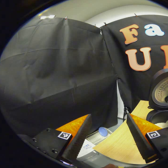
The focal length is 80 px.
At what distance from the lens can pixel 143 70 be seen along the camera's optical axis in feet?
2.109

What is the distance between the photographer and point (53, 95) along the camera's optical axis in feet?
1.674

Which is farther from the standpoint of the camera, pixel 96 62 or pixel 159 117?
pixel 96 62

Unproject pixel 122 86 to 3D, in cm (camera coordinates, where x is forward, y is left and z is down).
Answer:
(101.0, -56.0, 3.8)

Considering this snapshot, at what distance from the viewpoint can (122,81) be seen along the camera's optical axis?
0.983 meters

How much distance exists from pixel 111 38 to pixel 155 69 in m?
0.823

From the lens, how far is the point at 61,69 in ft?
1.888

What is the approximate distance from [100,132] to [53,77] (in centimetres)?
106.0

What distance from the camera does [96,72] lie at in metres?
0.796

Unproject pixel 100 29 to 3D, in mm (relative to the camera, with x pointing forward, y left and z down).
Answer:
(971, -186, -1097)

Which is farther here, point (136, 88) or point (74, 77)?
point (136, 88)

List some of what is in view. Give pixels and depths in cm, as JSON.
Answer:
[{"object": "blue lid", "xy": [102, 132], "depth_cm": 90.3}, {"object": "dark rice cooker", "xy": [166, 117], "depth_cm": 17.4}]

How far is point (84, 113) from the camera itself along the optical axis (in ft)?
2.224

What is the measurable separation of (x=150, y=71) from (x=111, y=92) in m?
0.599

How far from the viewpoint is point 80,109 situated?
652mm

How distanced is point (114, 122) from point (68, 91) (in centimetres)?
114.0

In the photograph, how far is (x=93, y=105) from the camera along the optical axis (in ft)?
2.485

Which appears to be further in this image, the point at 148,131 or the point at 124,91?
the point at 124,91
